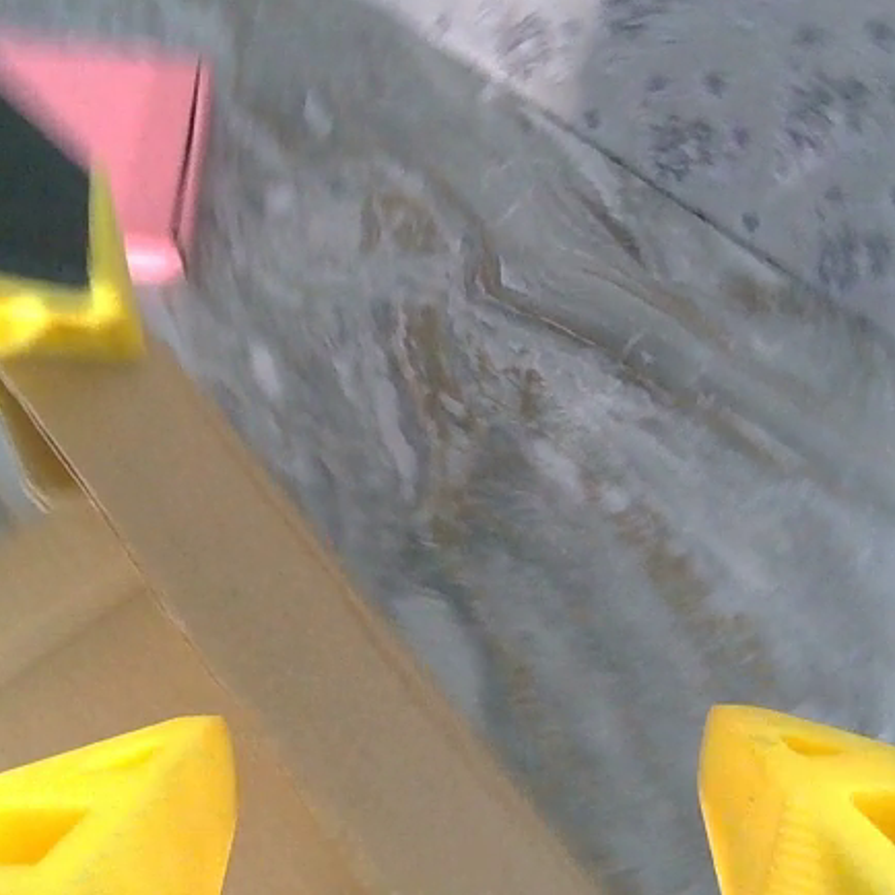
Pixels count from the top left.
If I flick the cardboard at [172, 588] sideways toward whichever left-or-right border of the image is closest, does it go left or right? Answer in JSON.
Answer: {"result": "left"}
One statement says the cardboard at [172, 588] is right of the image centre; another says it is left. Which should be rejected, the first or the second? Answer in JSON.
Answer: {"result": "the first"}
